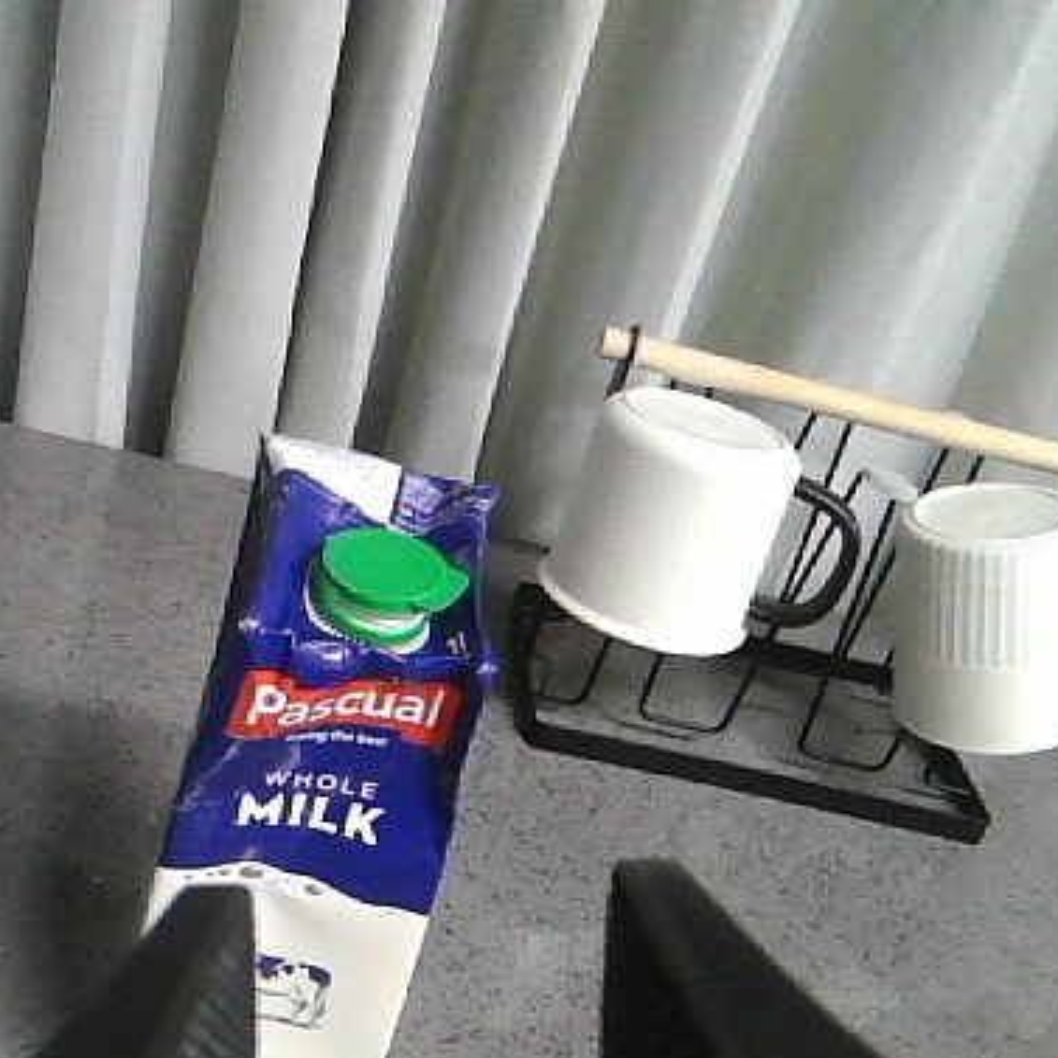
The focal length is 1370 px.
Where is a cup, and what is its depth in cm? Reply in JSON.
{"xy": [989, 604], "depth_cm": 57.1}
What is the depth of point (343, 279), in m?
0.720
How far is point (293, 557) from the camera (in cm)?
33.0
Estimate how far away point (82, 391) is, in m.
0.740
